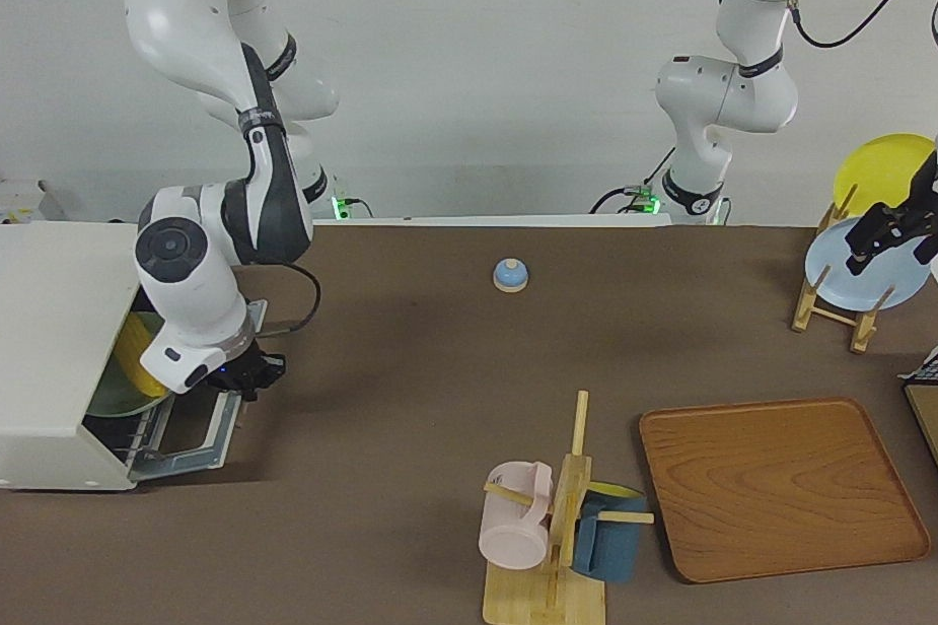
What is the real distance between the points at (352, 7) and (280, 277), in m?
0.76
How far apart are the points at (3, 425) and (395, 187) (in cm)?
136.6
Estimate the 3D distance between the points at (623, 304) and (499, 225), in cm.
30.0
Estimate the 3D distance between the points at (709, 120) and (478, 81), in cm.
73.1
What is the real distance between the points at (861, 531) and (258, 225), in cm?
90.7
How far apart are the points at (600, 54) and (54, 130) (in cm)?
151.0
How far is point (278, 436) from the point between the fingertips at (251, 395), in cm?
8.0
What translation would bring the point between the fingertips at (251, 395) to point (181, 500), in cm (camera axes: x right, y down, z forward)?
-9.2, 15.1, -2.8
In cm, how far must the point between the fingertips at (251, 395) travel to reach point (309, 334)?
18.2
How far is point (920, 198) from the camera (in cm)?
64.6
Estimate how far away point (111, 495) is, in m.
0.90
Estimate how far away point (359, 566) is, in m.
0.86
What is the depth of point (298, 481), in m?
0.93
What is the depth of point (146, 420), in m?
0.93
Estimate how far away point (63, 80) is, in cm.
160.9
